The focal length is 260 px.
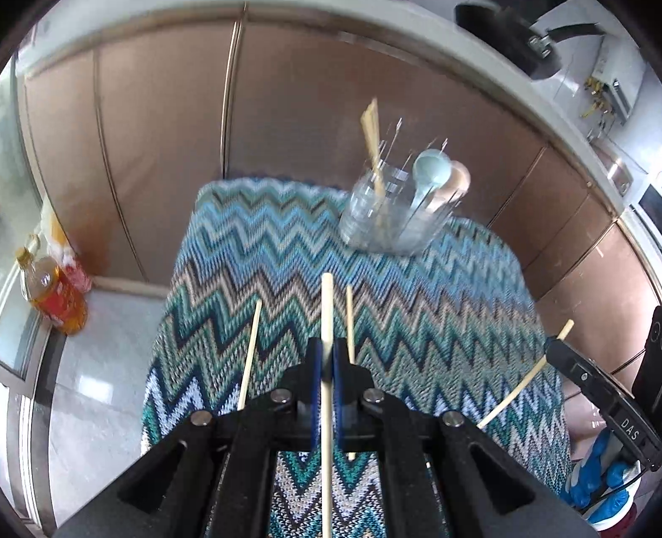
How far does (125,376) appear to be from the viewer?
51.9cm

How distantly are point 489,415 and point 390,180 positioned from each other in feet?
1.06

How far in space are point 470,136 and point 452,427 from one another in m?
0.44

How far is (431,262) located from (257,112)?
34.6cm

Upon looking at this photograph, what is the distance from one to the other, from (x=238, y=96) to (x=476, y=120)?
37.2 cm

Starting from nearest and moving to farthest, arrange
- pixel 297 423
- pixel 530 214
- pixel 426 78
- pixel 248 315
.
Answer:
1. pixel 297 423
2. pixel 248 315
3. pixel 426 78
4. pixel 530 214

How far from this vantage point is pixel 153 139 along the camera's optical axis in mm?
315

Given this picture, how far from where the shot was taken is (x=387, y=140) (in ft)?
1.20

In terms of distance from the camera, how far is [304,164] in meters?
0.40

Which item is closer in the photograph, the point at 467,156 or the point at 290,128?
the point at 290,128

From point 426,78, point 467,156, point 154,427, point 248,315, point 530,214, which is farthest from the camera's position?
point 530,214

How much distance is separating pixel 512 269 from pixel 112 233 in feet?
2.92

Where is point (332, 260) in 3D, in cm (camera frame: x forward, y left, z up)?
(32.8, -0.2, 1.0)

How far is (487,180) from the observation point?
421mm

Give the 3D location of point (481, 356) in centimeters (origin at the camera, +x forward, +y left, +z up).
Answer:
(29.2, -20.3, -11.6)

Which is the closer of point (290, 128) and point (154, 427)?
point (154, 427)

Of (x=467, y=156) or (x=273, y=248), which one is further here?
(x=467, y=156)

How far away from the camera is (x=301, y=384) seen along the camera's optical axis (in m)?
0.09

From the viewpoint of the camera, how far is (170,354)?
199 millimetres

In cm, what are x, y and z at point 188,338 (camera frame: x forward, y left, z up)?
(21.5, 13.8, -6.6)

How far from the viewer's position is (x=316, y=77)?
0.28 meters

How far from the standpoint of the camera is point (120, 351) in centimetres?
55.4

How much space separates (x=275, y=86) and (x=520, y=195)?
1.723ft
